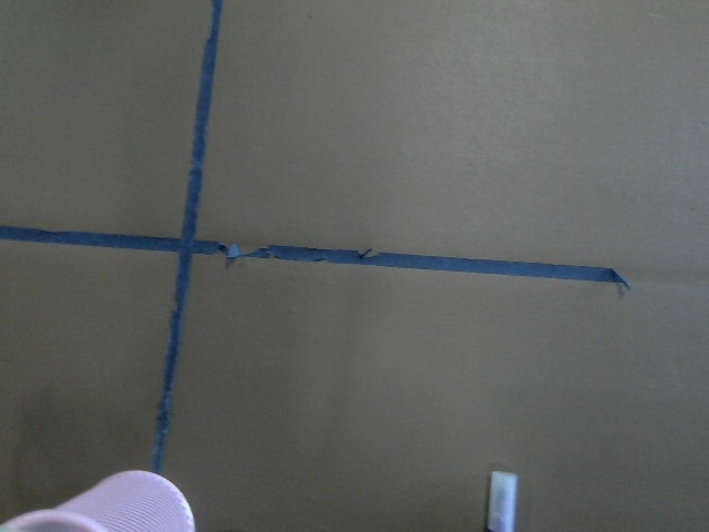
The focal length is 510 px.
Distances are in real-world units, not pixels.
Q1. What is the Euclidean distance between point column 281, row 430 and point column 629, row 464?
A1. 23.8cm

Q2. Is point column 278, row 294 less than 30cm out from the lens? Yes or no?
A2. No

Q3. How far is point column 629, row 464 from me, looking through this camera?
A3. 34.7cm

